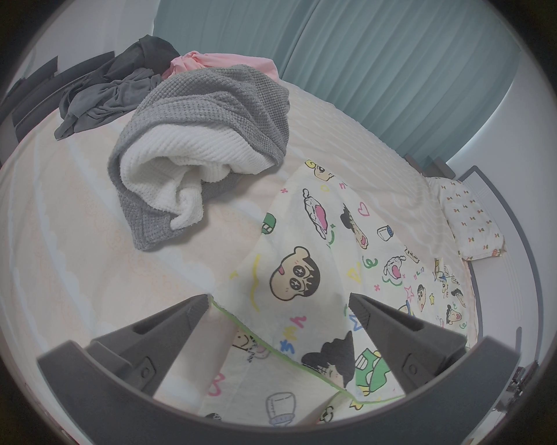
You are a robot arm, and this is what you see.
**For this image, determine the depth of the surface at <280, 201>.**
Approx. 15.6 cm.

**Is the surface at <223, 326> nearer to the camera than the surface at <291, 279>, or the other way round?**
The surface at <223, 326>.

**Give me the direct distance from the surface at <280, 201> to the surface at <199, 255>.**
Approx. 9.3 cm.

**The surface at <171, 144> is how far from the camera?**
Approx. 6.5 cm.

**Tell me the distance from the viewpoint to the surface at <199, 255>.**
Approx. 10.7 cm.

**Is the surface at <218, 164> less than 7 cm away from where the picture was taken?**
Nope.

